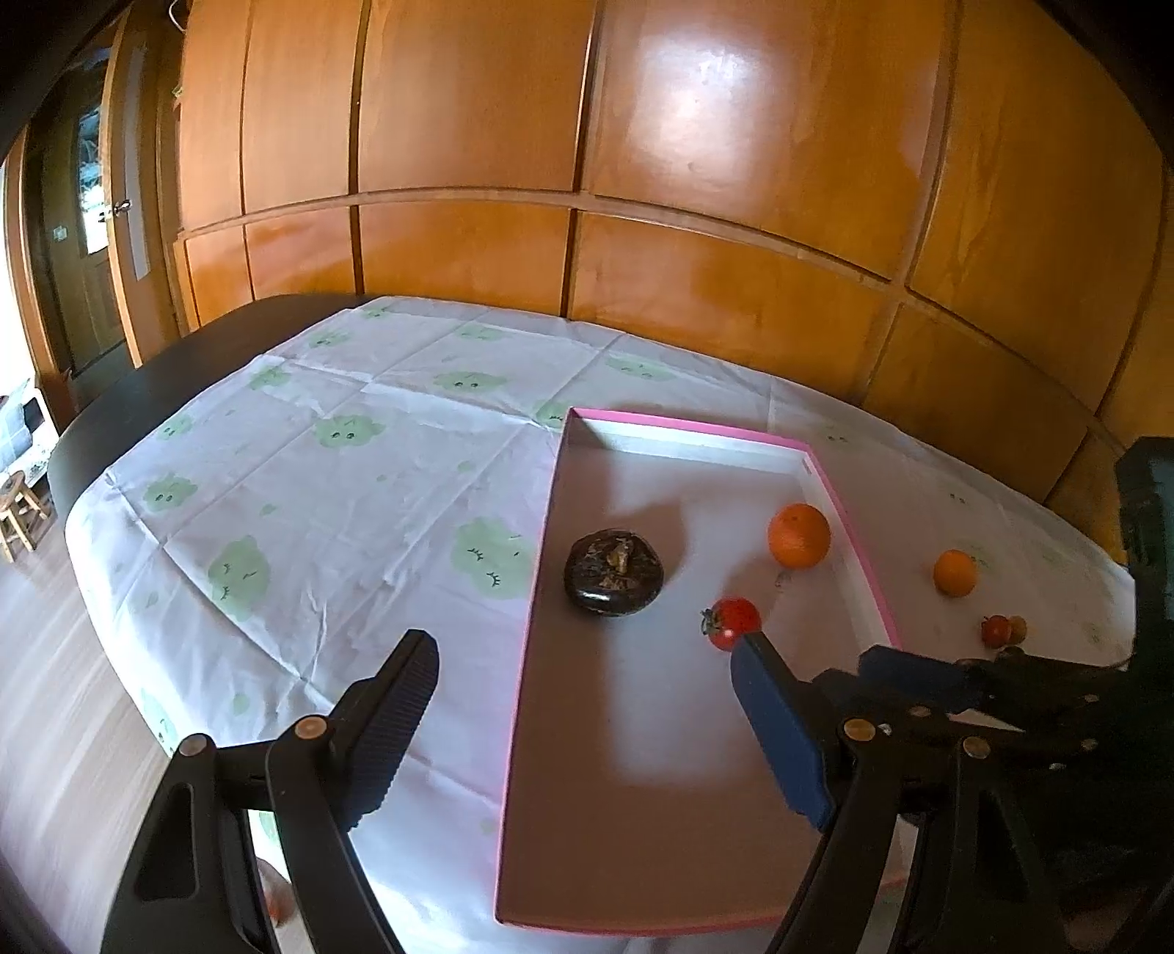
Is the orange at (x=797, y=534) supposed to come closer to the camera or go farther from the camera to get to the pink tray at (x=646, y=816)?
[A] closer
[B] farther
A

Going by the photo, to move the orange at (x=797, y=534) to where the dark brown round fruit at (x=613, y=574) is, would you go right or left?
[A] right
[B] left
B

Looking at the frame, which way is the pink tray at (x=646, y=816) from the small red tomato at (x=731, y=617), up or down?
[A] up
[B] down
B

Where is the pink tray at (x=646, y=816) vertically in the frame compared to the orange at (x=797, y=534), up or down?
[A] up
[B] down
B

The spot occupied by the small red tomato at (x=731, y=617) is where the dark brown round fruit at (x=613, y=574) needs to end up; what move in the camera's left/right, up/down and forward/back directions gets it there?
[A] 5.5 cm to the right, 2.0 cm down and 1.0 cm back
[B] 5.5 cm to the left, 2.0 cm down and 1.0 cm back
A

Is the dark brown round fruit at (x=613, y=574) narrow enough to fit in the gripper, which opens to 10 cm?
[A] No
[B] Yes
B

